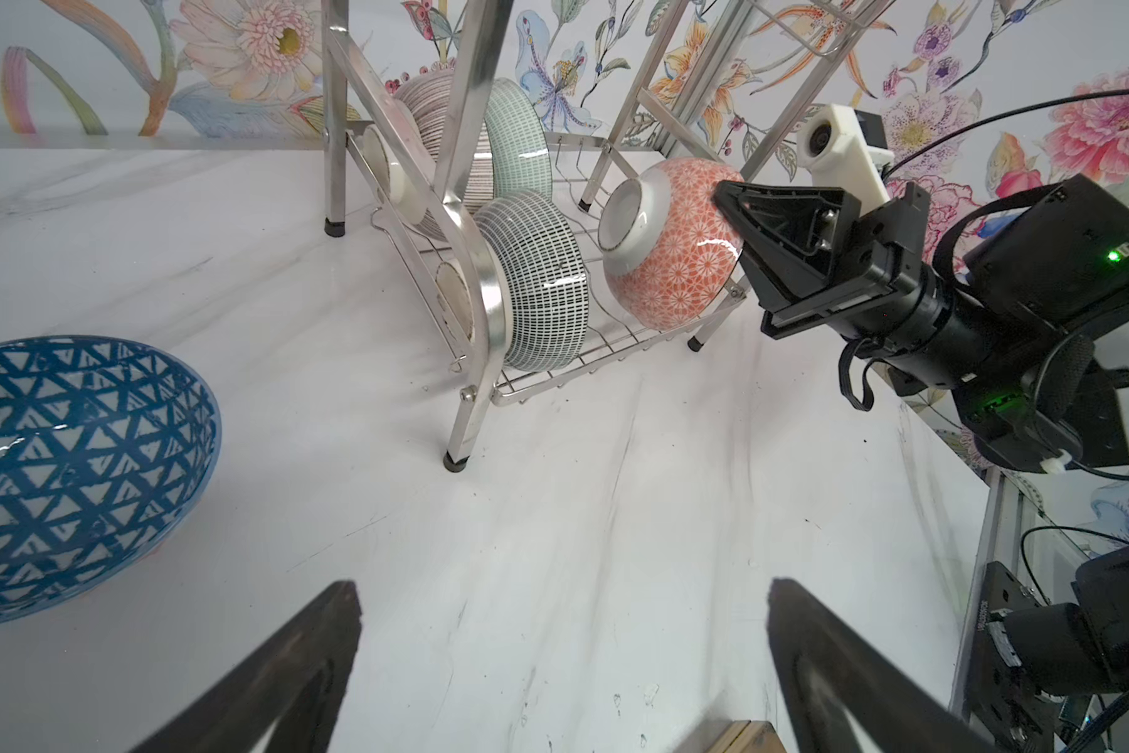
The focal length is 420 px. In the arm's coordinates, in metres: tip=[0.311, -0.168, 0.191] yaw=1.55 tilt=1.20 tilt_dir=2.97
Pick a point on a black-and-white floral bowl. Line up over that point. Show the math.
Black-and-white floral bowl: pixel (546, 283)
Going straight down, the gripper lands at: (438, 691)
Offset right in the image ≈ 0.010 m
Offset up in the image ≈ 0.162 m
Image right, in the arm's axes = (cos(yaw), sin(yaw)) = (cos(1.55), sin(1.55)) = (0.021, 1.000)
Image up, in the arm's axes = (-sin(yaw), cos(yaw)) = (-1.000, 0.021)
Move = offset right × image right + offset up × image up = 0.010 × (0.021, 1.000) + 0.162 × (-1.000, 0.021) = (-0.162, 0.013) m
Target = tip + move = (0.311, -0.168) + (-0.162, 0.013) = (0.149, -0.155) m
Length of the move = √((-0.162)² + 0.013²) = 0.163 m
Lined up to begin with (within 0.02 m)? 0.163 ≥ 0.02, so no
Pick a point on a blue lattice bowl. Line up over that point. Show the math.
Blue lattice bowl: pixel (79, 469)
Going straight down, the gripper lands at: (438, 691)
Offset right in the image ≈ -0.193 m
Offset up in the image ≈ 0.080 m
Image right, in the arm's axes = (cos(yaw), sin(yaw)) = (cos(1.55), sin(1.55)) = (0.021, 1.000)
Image up, in the arm's axes = (-sin(yaw), cos(yaw)) = (-1.000, 0.021)
Move = offset right × image right + offset up × image up = -0.193 × (0.021, 1.000) + 0.080 × (-1.000, 0.021) = (-0.084, -0.191) m
Target = tip + move = (0.311, -0.168) + (-0.084, -0.191) = (0.227, -0.359) m
Length of the move = √((-0.084)² + (-0.191)²) = 0.209 m
Lined up to begin with (within 0.02 m)? 0.209 ≥ 0.02, so no
